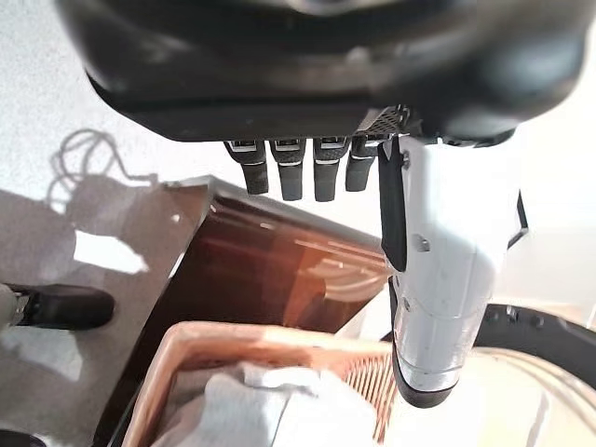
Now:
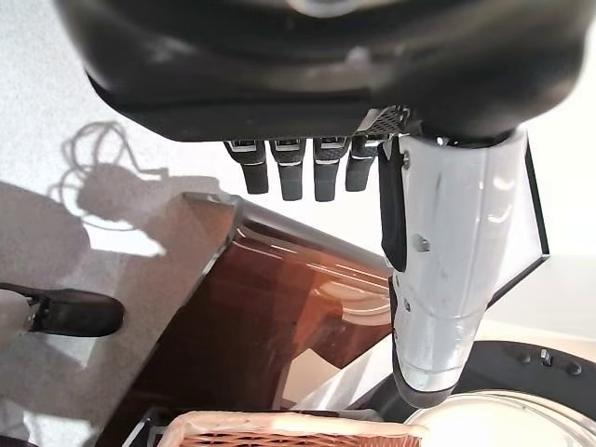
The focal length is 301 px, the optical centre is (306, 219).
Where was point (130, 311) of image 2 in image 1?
[119, 302]
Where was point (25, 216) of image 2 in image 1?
[8, 215]
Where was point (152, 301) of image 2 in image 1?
[141, 292]
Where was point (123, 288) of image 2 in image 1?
[111, 281]
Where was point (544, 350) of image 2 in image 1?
[510, 307]
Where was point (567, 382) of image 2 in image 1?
[533, 335]
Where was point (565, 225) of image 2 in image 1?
[541, 200]
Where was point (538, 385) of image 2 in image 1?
[507, 339]
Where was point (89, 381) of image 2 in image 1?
[85, 372]
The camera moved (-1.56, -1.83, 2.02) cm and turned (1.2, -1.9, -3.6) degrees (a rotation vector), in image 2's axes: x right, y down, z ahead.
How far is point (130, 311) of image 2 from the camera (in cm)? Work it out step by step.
Same point in image 1: (119, 302)
Lens distortion: small
Without the rotation = (119, 302) rotated by (-1.2, 1.9, 3.6) degrees = (127, 296)
Disparity in y = 296 - 311 = -15 px
Pixels from centre = 296 - 219 = 77 px
Depth = (focal length · move down - pixels from centre · move ahead) / disparity = (301 · (-1.83) - 77 · 2.02) / (-15) = (-550.83 - 155.54) / (-15) = -706.37 / (-15) = 47.1 cm
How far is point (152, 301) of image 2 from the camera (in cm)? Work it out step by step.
Same point in image 1: (141, 292)
Lens distortion: small
Without the rotation = (141, 292) rotated by (-1.2, 1.9, 3.6) degrees = (149, 287)
Disparity in y = 287 - 301 = -14 px
Pixels from centre = 287 - 219 = 68 px
Depth = (focal length · move down - pixels from centre · move ahead) / disparity = (301 · (-1.83) - 68 · 2.02) / (-14) = (-550.83 - 137.36) / (-14) = -688.19 / (-14) = 49.2 cm
